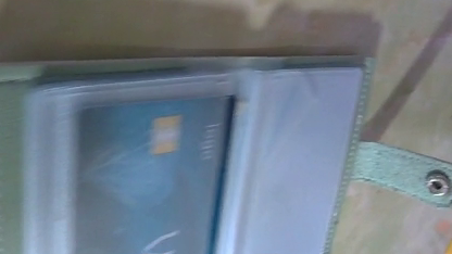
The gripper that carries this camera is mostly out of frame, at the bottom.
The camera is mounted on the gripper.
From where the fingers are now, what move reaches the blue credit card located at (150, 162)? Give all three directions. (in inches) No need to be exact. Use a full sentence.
From the current fingertip position, the blue credit card is reached by moving 1 inch left, 0 inches up and 1 inch forward.

